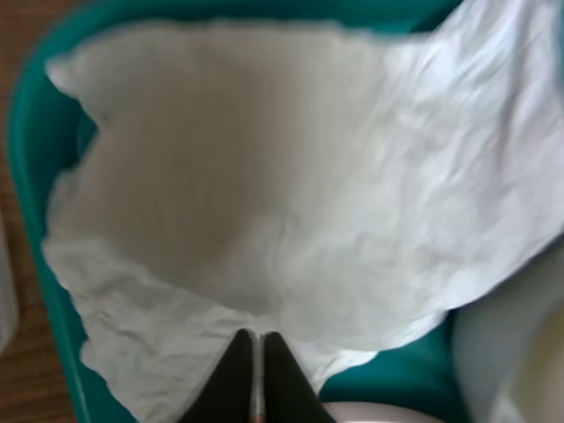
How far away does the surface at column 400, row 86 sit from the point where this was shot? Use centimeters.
13.3 cm.
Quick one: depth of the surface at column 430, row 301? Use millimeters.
147 mm.
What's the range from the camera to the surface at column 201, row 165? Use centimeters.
13.1 cm.
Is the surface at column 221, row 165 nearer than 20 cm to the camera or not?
Yes.
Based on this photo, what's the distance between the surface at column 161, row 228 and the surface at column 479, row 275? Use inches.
4.6 in.
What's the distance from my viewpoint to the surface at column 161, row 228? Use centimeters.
13.1 cm.
